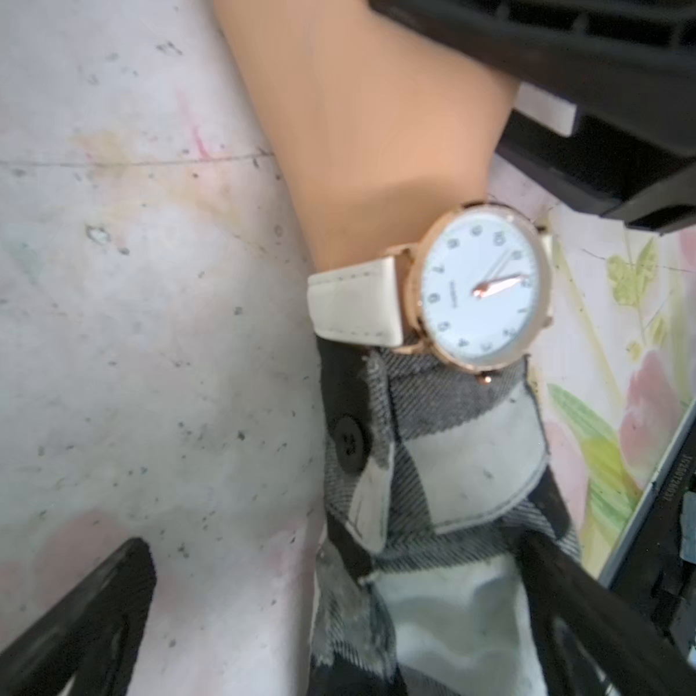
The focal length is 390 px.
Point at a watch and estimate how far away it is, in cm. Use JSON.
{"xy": [468, 305], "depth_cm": 8.1}
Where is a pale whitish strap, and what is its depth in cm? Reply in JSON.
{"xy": [352, 296], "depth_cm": 8.8}
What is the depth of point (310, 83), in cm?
9.3
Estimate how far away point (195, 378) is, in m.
0.11
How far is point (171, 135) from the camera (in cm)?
11.1
